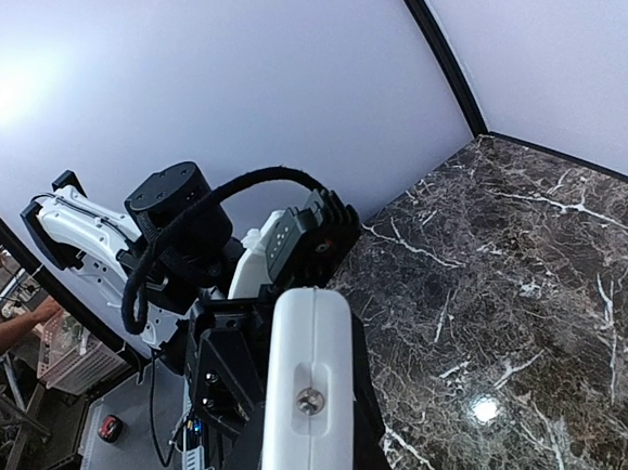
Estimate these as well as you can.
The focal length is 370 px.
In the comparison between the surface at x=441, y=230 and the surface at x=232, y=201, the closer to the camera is the surface at x=441, y=230.
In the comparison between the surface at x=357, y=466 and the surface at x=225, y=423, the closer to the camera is the surface at x=357, y=466.
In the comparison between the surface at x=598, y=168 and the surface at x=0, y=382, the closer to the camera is the surface at x=598, y=168.
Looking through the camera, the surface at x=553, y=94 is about 20.1 in away.
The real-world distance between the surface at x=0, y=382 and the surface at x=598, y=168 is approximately 174.0 in.
